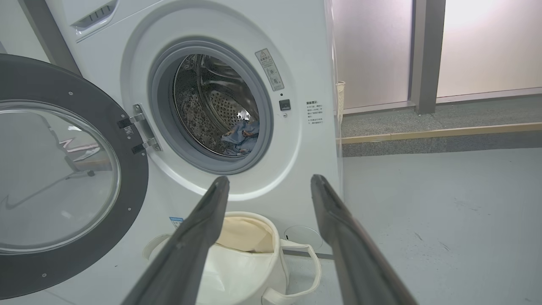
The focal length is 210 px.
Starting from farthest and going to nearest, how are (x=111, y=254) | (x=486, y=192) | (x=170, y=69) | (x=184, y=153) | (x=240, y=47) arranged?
1. (x=111, y=254)
2. (x=486, y=192)
3. (x=184, y=153)
4. (x=170, y=69)
5. (x=240, y=47)

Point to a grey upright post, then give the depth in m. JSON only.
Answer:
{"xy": [424, 55], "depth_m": 1.016}

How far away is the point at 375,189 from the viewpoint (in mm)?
859

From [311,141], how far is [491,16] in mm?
1272

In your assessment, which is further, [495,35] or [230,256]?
[495,35]

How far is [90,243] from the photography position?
18.44 inches

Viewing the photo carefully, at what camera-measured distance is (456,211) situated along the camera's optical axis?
67.9 cm

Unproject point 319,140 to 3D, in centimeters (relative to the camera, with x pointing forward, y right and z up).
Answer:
(44.3, 10.4, 2.3)

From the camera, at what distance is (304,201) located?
531 millimetres

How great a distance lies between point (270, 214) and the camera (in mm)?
587

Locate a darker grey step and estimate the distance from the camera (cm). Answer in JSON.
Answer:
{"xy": [440, 146], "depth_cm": 97.5}

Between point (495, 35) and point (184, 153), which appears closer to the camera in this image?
point (184, 153)

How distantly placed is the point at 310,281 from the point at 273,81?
21.23 inches

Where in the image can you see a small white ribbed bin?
(340, 95)

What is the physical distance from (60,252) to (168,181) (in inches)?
11.47

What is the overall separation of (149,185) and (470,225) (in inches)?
40.52

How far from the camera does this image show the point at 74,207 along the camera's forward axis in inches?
17.28

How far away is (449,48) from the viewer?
1040 millimetres

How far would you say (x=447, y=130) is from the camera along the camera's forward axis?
935 mm

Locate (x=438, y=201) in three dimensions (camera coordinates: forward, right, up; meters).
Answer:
(0.735, 0.608, -0.177)
